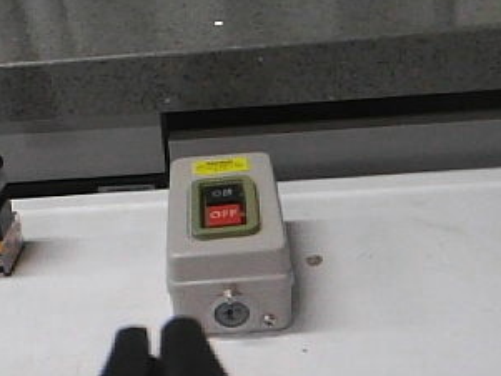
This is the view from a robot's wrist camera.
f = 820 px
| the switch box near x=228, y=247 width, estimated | 5.6 centimetres |
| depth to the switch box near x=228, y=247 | 37.7 centimetres |
